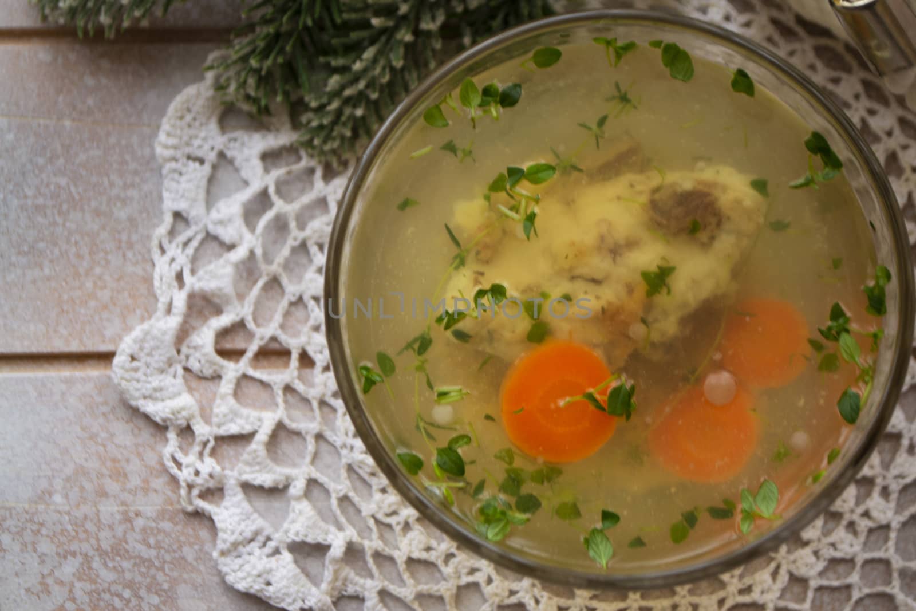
Q1. How far is the cooked fish piece near (607, 258) from where the picture was taken? A rough figure will do.
A1. 30 cm

Q2. Need depth of the bowl of soup near (616, 299) from the camera. A rough figure will do.
A2. 30 cm

Q3. In this image, is the orange carrot slice near (547, 398) over 20 cm away from the camera? (yes/no)
A3. Yes

Q4. How far into the scene is the spot at (794, 375), counting from the camera? A rough figure will do.
A4. 31 cm

